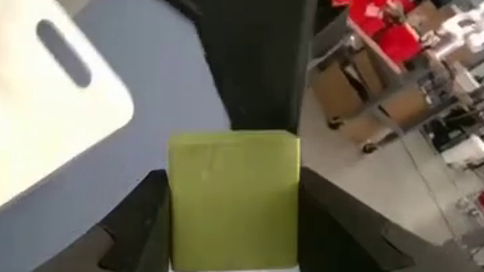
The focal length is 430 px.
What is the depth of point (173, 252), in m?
0.093
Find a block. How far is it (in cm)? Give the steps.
Location: (231, 167)
Edge pixels: (234, 132), (234, 270)
Apparent span = 270 - 132 = 138 px
Real span ~ 3.0 cm
Distance from the camera = focal length * real span / apparent span = 430 * 3.0 / 138 = 9.3 cm
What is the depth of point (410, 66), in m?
3.164
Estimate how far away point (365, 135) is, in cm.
366.0
